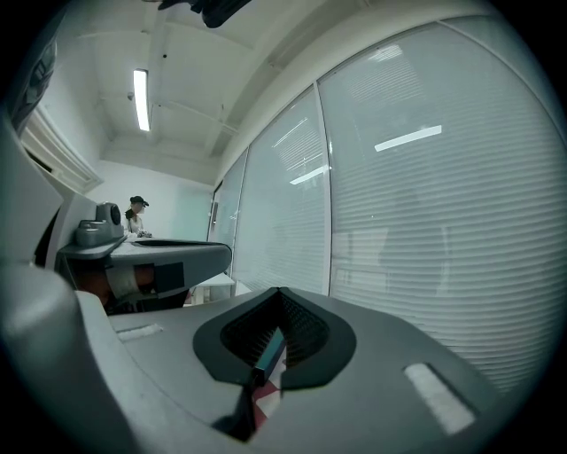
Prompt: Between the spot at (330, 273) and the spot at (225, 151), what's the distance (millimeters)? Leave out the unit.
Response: 3382

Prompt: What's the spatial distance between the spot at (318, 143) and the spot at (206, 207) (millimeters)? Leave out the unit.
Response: 3068

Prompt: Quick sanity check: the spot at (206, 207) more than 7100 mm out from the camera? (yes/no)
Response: No

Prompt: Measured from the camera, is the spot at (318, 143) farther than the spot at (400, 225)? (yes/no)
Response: Yes

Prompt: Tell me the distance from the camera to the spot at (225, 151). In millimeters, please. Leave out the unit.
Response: 2806

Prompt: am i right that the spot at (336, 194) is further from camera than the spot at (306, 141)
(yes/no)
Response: No

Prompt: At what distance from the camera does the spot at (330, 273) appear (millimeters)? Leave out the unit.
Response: 493

